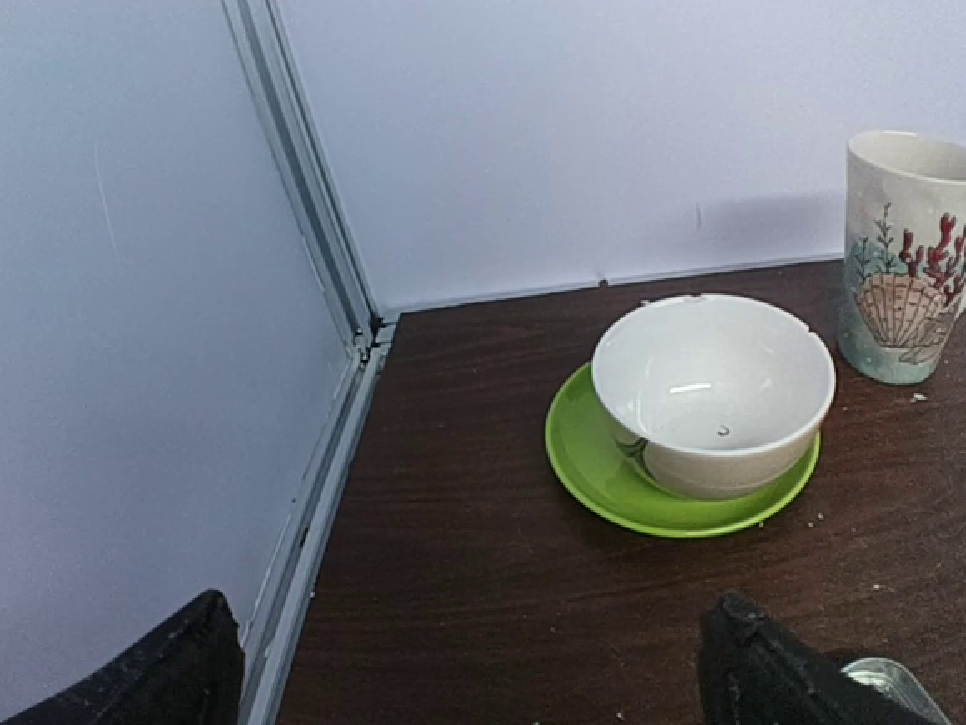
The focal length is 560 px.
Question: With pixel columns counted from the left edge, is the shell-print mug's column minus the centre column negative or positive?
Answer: positive

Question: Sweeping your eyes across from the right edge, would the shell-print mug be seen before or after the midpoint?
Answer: before

